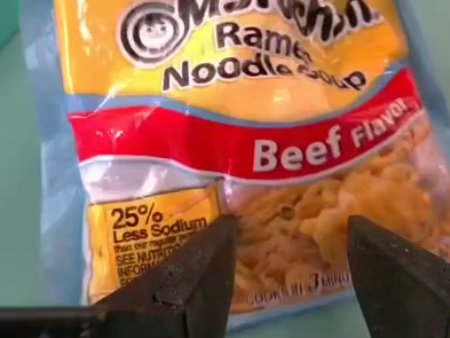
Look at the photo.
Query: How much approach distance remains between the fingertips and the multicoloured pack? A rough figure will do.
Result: Approximately 1 cm
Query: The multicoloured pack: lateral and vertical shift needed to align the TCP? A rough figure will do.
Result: 2 cm left, then 4 cm up
